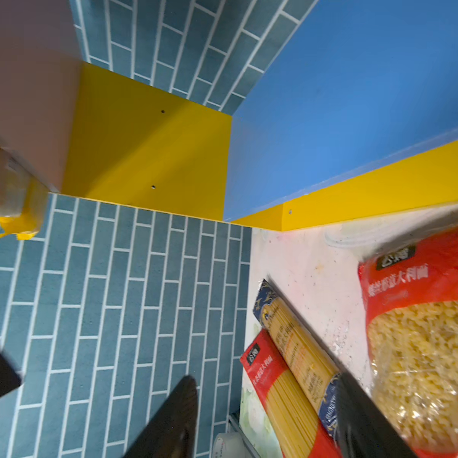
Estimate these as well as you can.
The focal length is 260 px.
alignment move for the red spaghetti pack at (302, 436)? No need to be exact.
Shift 0.06 m to the right and 0.33 m down.

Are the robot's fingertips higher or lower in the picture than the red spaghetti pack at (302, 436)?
In the picture, the robot's fingertips appear higher than the red spaghetti pack at (302, 436).

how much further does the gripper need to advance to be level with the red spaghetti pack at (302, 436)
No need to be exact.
Looks like 0.16 m.

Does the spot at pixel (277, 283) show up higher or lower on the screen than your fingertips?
The spot at pixel (277, 283) is higher in the photo.

